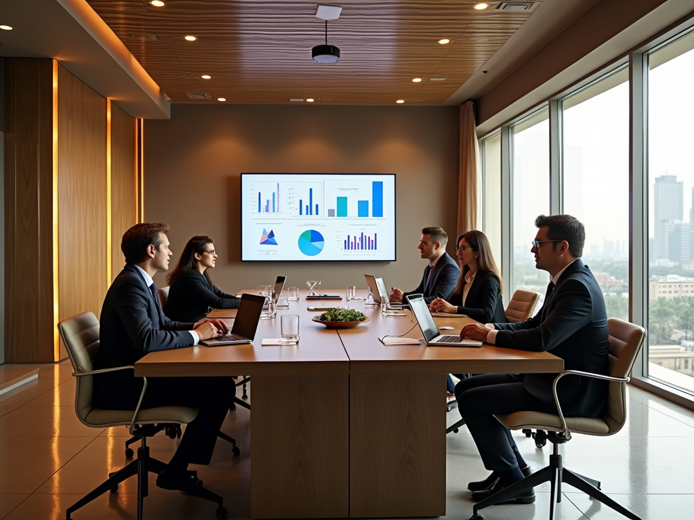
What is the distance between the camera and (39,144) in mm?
5961

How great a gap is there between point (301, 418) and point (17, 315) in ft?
14.6

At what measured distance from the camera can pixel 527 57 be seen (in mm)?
6828

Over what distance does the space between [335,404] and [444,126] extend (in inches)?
276

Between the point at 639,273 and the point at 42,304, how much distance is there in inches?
217

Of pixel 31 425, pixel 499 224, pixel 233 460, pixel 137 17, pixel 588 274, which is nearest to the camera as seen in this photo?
pixel 588 274

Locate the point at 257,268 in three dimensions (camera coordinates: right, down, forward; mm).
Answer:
(-1295, 123, 8922)

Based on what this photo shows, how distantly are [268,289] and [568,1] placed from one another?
140 inches

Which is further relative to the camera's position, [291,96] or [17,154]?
[291,96]

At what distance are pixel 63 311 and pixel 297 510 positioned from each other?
176 inches

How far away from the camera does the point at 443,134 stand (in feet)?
29.7

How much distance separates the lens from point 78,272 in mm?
6660

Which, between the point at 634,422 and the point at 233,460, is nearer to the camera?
the point at 233,460

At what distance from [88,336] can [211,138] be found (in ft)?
20.9

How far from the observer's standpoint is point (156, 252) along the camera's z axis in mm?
3043

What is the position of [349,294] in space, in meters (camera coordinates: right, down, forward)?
(0.02, 0.28, 5.09)

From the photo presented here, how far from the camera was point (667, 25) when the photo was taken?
4.67 m

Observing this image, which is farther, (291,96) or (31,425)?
(291,96)

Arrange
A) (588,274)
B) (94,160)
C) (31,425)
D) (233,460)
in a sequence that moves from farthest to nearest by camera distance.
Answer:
(94,160)
(31,425)
(233,460)
(588,274)

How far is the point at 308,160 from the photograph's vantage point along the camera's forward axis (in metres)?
8.89

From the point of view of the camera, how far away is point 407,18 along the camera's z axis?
17.3ft

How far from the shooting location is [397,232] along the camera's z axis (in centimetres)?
902

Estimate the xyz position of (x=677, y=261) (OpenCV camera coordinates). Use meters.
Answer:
(2.53, 0.01, 4.70)
